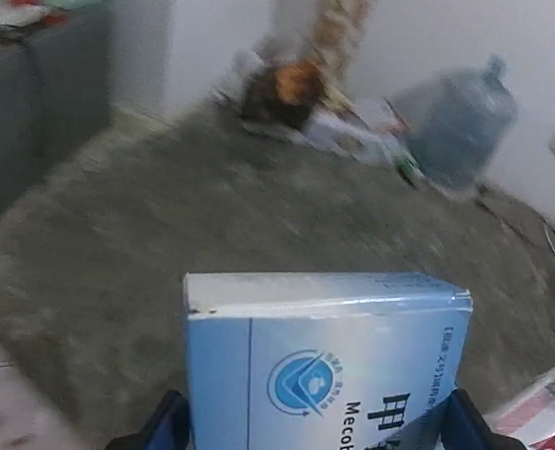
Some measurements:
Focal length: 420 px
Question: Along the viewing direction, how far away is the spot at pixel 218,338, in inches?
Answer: 3.5 in

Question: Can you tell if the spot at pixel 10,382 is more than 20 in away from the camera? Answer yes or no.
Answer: no

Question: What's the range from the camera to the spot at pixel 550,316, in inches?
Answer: 41.7 in

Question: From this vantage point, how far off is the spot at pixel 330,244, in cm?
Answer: 105.7 cm

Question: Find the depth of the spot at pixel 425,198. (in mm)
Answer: 1308 mm

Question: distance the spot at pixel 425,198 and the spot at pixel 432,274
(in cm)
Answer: 33.2 cm

